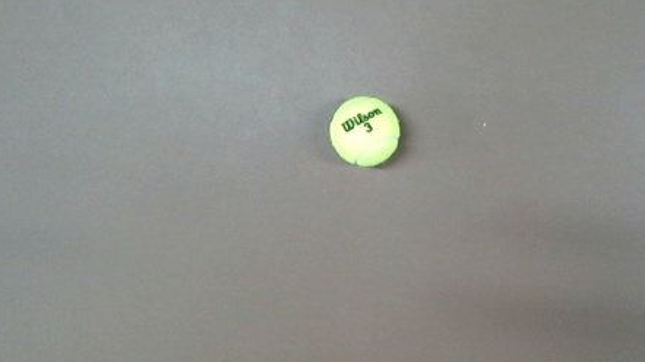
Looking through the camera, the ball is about 539 millimetres away.
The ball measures 69 millimetres across.
